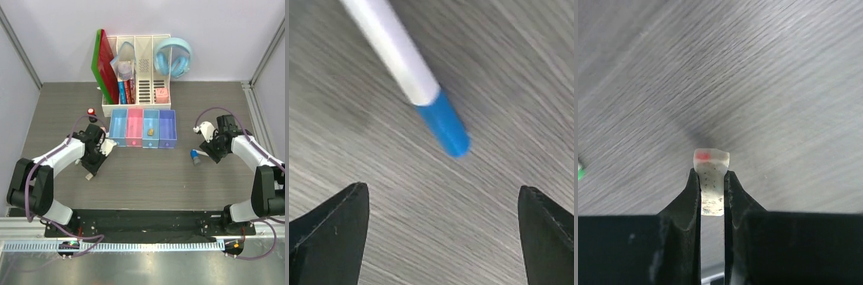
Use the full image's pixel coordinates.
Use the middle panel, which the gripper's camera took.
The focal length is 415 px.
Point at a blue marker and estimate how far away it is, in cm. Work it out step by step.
Position in the image: (368, 15)
Endpoints: (359, 27), (391, 5)
Apparent size = sqrt((391 - 359)^2 + (27 - 5)^2) = 39 px
Physical size ≈ 1.3 cm
Distance = focal length * physical size / apparent size = 415 * 1.3 / 39 = 13.8 cm
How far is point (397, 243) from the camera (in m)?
0.209
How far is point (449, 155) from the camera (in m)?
0.189
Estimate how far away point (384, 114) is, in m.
0.171
